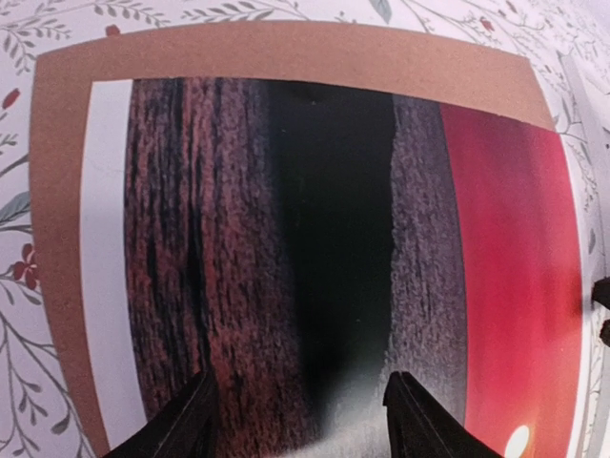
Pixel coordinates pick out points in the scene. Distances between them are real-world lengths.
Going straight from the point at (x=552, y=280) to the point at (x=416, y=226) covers 5 inches.
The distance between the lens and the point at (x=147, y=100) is 4 inches.
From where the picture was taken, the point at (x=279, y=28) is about 5 inches away.
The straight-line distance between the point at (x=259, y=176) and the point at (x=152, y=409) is 4 inches.
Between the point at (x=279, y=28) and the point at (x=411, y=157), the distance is 3 inches.
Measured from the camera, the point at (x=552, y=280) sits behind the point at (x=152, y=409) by 3 inches.
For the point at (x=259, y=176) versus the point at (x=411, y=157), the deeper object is the point at (x=411, y=157).
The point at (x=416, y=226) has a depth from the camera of 5 inches.
